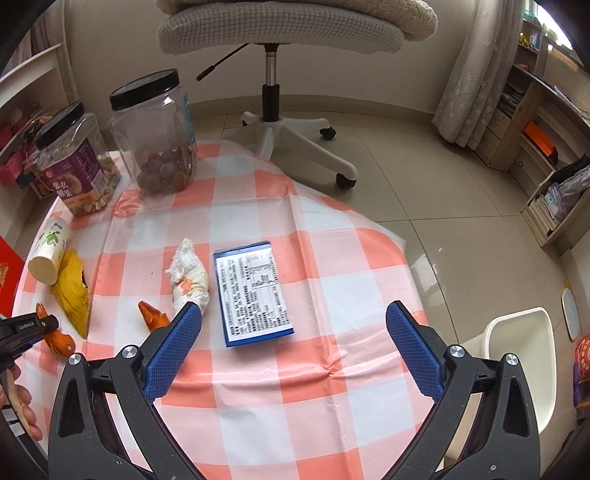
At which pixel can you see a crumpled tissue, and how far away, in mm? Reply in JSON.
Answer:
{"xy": [190, 277], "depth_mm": 186}

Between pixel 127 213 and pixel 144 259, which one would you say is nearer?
pixel 144 259

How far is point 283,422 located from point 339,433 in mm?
48

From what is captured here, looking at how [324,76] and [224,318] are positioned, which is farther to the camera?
[324,76]

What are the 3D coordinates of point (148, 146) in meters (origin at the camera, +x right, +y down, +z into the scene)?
(-0.179, -0.117, 0.218)

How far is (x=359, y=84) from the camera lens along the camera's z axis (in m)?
0.938

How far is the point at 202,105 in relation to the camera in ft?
3.029

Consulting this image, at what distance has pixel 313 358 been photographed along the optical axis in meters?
0.174

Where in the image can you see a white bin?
[524,366]

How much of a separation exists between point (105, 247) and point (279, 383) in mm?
261

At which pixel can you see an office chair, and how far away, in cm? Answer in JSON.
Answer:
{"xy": [273, 111], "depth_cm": 57.9}

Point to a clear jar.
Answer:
[155, 137]

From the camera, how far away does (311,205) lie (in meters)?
0.273

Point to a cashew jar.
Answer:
(74, 166)

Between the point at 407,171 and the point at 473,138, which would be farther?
the point at 473,138

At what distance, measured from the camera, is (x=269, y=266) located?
0.206 meters

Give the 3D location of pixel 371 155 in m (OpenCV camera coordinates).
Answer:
(0.304, -0.343, 0.825)

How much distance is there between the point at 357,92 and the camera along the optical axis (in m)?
0.972

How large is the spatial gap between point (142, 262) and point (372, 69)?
4.087 ft

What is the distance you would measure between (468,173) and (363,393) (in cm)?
118.4

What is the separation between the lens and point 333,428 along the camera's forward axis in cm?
13.9

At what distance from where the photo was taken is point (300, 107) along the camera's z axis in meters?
1.019

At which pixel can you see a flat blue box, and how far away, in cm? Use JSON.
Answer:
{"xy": [254, 292], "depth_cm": 19.1}
